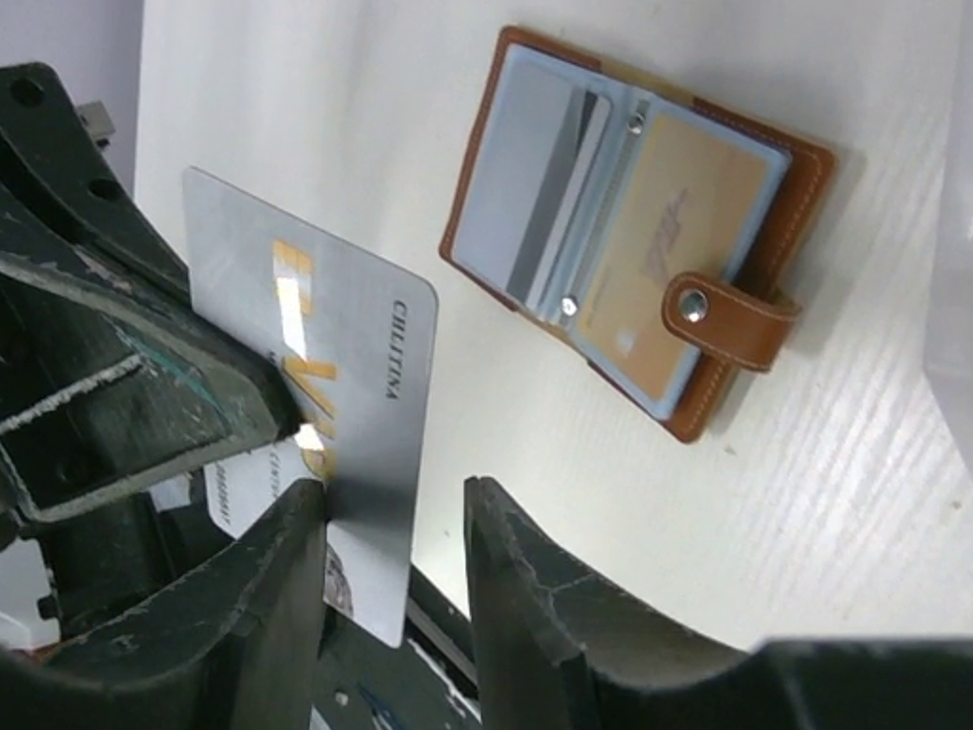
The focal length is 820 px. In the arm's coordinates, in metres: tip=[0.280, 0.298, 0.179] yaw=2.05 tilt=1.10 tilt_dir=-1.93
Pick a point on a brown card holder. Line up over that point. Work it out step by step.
Brown card holder: at (723, 346)
Going straight down, the gripper lands at: (391, 490)
Error right in the picture: about -0.023 m (as if seen from straight overhead; perspective puts the point's pixel right of the landing spot)
Error up in the picture: about 0.016 m
Picture right, in the arm's axes = (cos(yaw), sin(yaw)) = (cos(2.05), sin(2.05)) = (-0.461, 0.887)
Picture up, in the arm's axes = (-sin(yaw), cos(yaw)) = (-0.887, -0.461)
Move = error right * picture right + error up * picture up = -0.023 * (-0.461, 0.887) + 0.016 * (-0.887, -0.461) = (-0.004, -0.028) m
New position = tip + move = (0.280, 0.298) + (-0.004, -0.028) = (0.276, 0.270) m
Length of the move = sqrt((-0.004)^2 + (-0.028)^2) = 0.028 m
Already lined up (within 0.02 m)? 0.028 >= 0.02, so no
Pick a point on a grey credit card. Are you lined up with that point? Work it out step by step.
Grey credit card: at (346, 383)
Going straight down, the gripper lands at: (391, 490)
Error right in the picture: about 0.008 m (as if seen from straight overhead; perspective puts the point's pixel left of the landing spot)
Error up in the picture: about 0.022 m
Picture right, in the arm's axes = (cos(yaw), sin(yaw)) = (cos(2.05), sin(2.05)) = (-0.461, 0.887)
Picture up, in the arm's axes = (-sin(yaw), cos(yaw)) = (-0.887, -0.461)
Move = error right * picture right + error up * picture up = 0.008 * (-0.461, 0.887) + 0.022 * (-0.887, -0.461) = (-0.023, -0.003) m
New position = tip + move = (0.280, 0.298) + (-0.023, -0.003) = (0.257, 0.295) m
Length of the move = sqrt((-0.023)^2 + (-0.003)^2) = 0.023 m
Lined up (within 0.02 m)? 0.023 >= 0.02, so no
